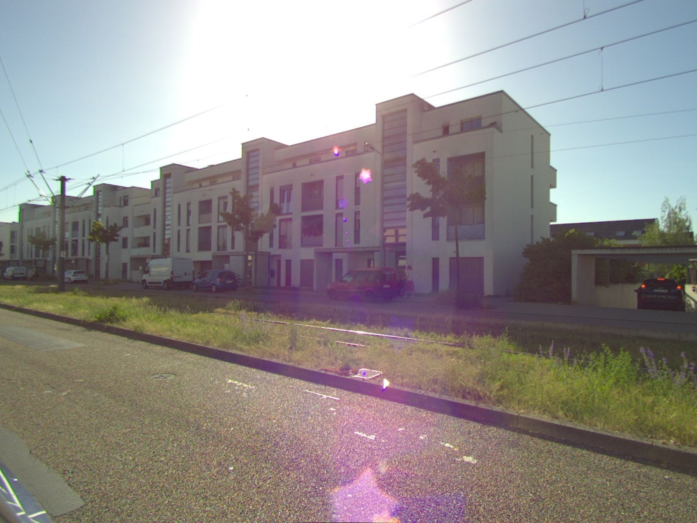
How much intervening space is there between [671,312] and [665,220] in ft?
137

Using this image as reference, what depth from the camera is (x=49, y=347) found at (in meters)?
8.09

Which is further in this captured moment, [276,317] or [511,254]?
[511,254]

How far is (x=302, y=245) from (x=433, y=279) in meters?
12.3

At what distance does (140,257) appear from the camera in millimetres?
56431

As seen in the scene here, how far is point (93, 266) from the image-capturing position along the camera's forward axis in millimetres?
53155

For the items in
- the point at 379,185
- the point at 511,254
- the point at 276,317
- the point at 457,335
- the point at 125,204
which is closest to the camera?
the point at 457,335

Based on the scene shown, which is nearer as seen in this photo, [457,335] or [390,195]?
[457,335]

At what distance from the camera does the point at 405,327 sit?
1143cm

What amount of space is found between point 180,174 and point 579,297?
43.4 m

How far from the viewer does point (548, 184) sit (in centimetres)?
3465

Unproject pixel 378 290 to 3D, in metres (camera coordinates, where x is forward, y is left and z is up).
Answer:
(21.35, -1.47, -1.36)

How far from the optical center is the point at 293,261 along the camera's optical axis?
3616 cm

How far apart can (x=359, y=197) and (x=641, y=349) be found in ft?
82.4

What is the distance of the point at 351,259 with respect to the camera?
32895 mm

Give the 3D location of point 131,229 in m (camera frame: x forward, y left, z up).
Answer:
(58.37, 29.20, 4.13)

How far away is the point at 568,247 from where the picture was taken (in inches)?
978

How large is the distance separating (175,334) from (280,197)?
30.0 m

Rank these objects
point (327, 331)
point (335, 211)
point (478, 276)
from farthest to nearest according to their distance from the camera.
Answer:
point (335, 211), point (478, 276), point (327, 331)

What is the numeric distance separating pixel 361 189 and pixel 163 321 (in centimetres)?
2282

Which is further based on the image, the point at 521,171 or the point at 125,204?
the point at 125,204

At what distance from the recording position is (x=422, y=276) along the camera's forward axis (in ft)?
93.3

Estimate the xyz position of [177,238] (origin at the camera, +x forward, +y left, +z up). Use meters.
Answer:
(48.32, 19.04, 2.49)
